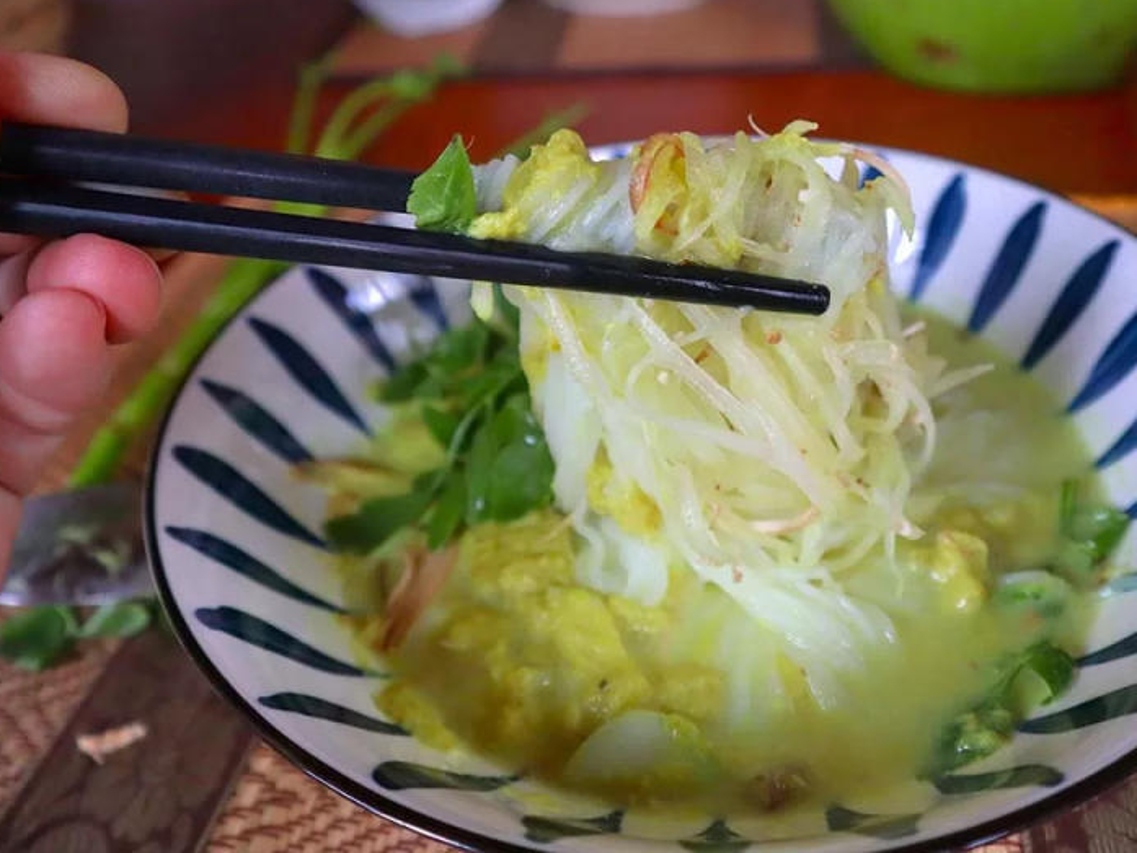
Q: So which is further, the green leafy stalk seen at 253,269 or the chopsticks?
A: green leafy stalk
